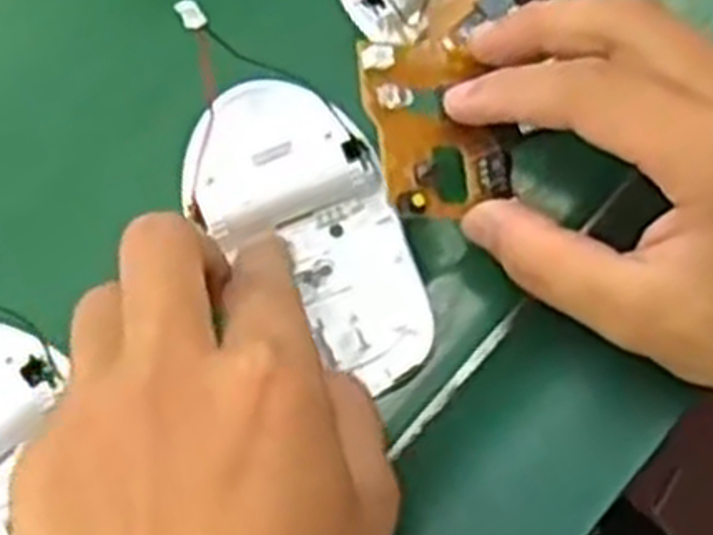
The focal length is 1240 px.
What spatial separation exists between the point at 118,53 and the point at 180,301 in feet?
0.42

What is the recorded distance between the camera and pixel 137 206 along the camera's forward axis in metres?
0.38

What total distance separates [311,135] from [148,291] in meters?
0.09

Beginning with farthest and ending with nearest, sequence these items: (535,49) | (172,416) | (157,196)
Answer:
(157,196) → (535,49) → (172,416)

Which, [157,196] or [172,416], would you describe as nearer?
[172,416]

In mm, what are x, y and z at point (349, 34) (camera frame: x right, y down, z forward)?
(-2, -73, 388)

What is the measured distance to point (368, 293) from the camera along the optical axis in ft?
1.19

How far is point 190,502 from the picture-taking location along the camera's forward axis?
10.80 inches

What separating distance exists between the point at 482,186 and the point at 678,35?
0.07 metres

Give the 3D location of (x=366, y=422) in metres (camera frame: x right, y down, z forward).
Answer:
(0.003, 0.039, 0.322)

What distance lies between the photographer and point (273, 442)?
27.9 cm

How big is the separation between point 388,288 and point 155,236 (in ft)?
0.26

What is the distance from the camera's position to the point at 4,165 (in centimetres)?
38.6

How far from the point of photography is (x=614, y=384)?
1.125 feet

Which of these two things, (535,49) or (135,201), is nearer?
(535,49)

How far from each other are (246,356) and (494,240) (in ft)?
0.27

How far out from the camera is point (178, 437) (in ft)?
0.91

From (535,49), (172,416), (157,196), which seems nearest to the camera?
(172,416)

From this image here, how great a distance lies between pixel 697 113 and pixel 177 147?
163 mm

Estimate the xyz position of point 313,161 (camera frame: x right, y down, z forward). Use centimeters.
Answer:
(-1.2, -3.0, 36.0)

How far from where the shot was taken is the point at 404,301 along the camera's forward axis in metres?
0.36

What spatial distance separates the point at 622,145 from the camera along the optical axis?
0.30 m
